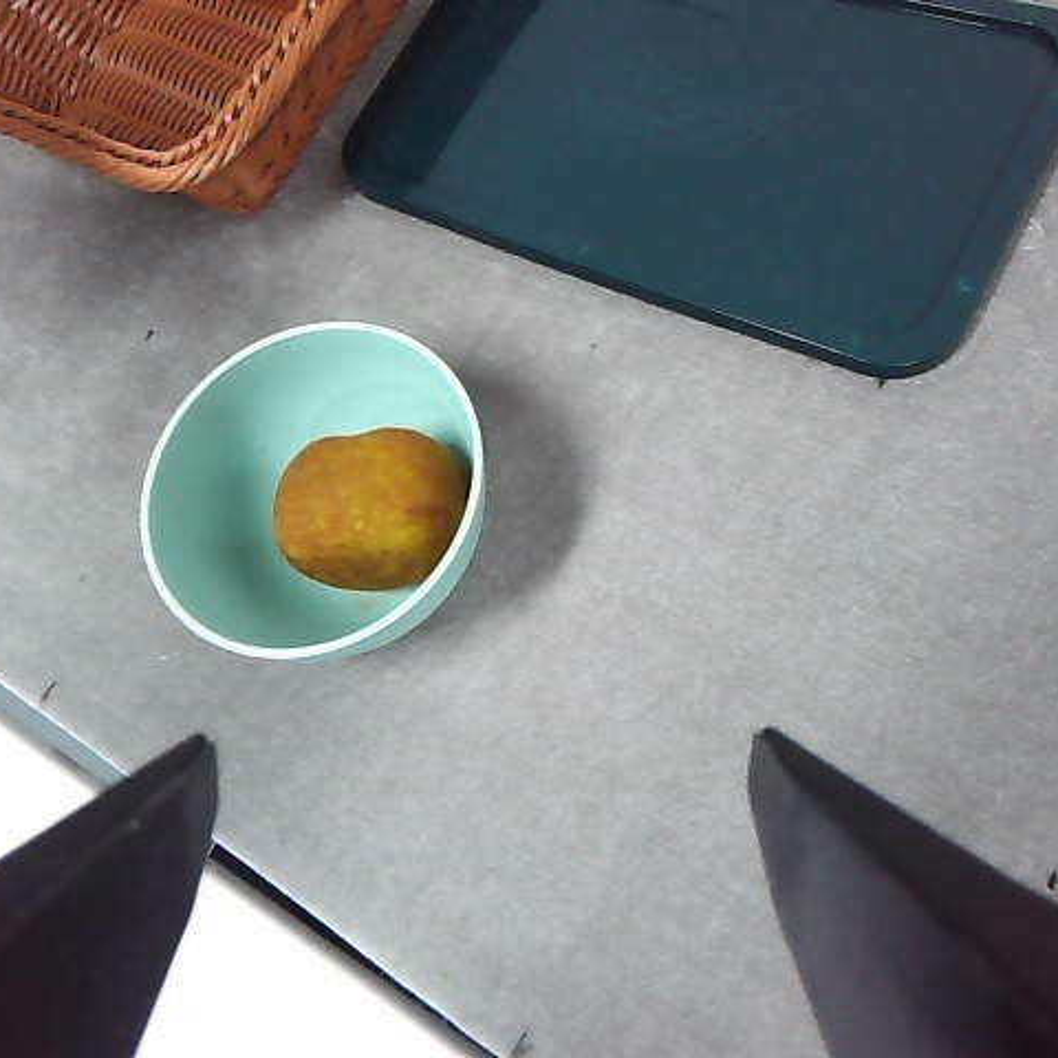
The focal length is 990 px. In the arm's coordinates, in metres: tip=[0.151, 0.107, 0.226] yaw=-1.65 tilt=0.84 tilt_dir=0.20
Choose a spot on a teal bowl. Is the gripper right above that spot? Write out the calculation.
Teal bowl: pixel (212, 516)
Where the gripper would land: (679, 894)
Offset right in the picture ≈ -0.153 m
Offset up in the picture ≈ 0.127 m
Picture right, in the arm's axes = (cos(yaw), sin(yaw)) = (cos(-1.65), sin(-1.65)) = (-0.079, -0.997)
Picture up, in the arm's axes = (-sin(yaw), cos(yaw)) = (0.997, -0.079)
Move = offset right · picture right + offset up · picture up = -0.153 · (-0.079, -0.997) + 0.127 · (0.997, -0.079) = (0.139, 0.143) m
Target = tip + move = (0.151, 0.107) + (0.139, 0.143) = (0.290, 0.250) m
Distance to move = √(0.139² + 0.143²) = 0.199 m
Lined up (within 0.02 m)? 0.199 ≥ 0.02, so no
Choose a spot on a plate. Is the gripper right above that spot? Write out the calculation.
Plate: pixel (732, 155)
Where the gripper would land: (679, 894)
Offset right in the picture ≈ 0.043 m
Offset up in the picture ≈ 0.270 m
Picture right, in the arm's axes = (cos(yaw), sin(yaw)) = (cos(-1.65), sin(-1.65)) = (-0.079, -0.997)
Picture up, in the arm's axes = (-sin(yaw), cos(yaw)) = (0.997, -0.079)
Move = offset right · picture right + offset up · picture up = 0.043 · (-0.079, -0.997) + 0.270 · (0.997, -0.079) = (0.266, -0.064) m
Target = tip + move = (0.151, 0.107) + (0.266, -0.064) = (0.417, 0.043) m
Distance to move = √(0.266² + (-0.064)²) = 0.274 m
Lined up (within 0.02 m)? 0.274 ≥ 0.02, so no
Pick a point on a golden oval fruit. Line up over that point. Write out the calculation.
Golden oval fruit: pixel (369, 508)
Where the gripper would land: (679, 894)
Offset right in the picture ≈ -0.087 m
Offset up in the picture ≈ 0.118 m
Picture right, in the arm's axes = (cos(yaw), sin(yaw)) = (cos(-1.65), sin(-1.65)) = (-0.079, -0.997)
Picture up, in the arm's axes = (-sin(yaw), cos(yaw)) = (0.997, -0.079)
Move = offset right · picture right + offset up · picture up = -0.087 · (-0.079, -0.997) + 0.118 · (0.997, -0.079) = (0.125, 0.077) m
Target = tip + move = (0.151, 0.107) + (0.125, 0.077) = (0.276, 0.184) m
Distance to move = √(0.125² + 0.077²) = 0.147 m
Lined up to begin with (within 0.02 m)? 0.147 ≥ 0.02, so no
